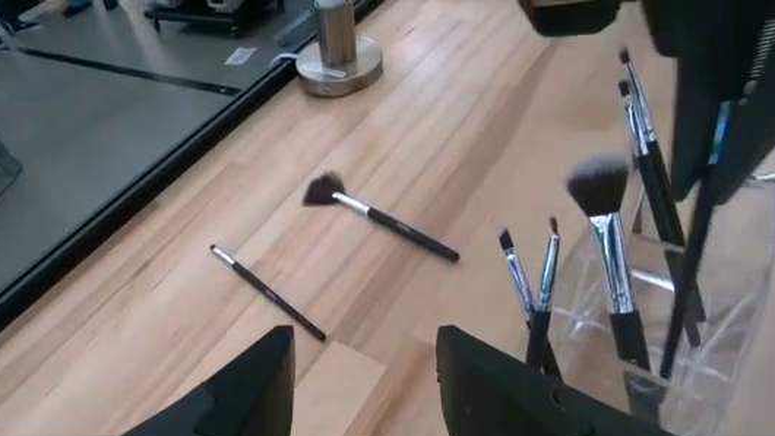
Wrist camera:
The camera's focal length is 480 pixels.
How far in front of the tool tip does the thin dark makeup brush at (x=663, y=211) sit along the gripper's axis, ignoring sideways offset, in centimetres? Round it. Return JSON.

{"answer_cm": 15}

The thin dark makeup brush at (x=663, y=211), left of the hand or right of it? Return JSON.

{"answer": "right"}

